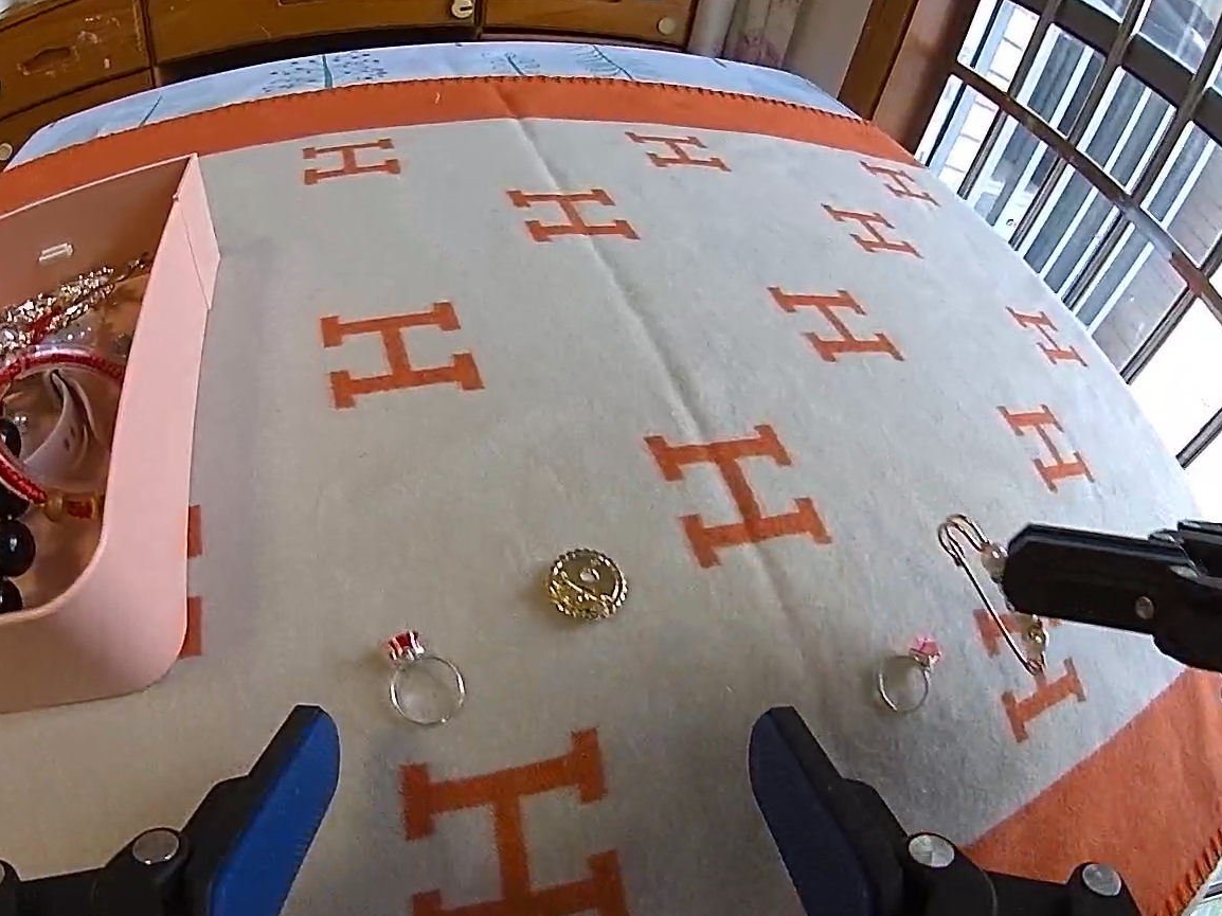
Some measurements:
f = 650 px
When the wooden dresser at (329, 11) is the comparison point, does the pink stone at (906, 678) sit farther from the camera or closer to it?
Closer.
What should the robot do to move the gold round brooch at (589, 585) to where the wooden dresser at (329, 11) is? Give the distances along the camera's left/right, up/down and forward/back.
Left 30.9 cm, up 77.9 cm, forward 50.1 cm.
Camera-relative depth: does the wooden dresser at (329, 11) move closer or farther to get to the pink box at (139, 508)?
Closer.
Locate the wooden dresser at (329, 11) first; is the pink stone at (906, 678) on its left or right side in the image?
Right.
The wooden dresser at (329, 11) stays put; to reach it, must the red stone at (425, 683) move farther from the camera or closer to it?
Farther.
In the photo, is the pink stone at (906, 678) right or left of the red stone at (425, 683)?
Right.
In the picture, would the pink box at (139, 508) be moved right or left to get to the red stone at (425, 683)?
Right.
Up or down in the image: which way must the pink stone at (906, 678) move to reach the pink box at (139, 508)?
Up.
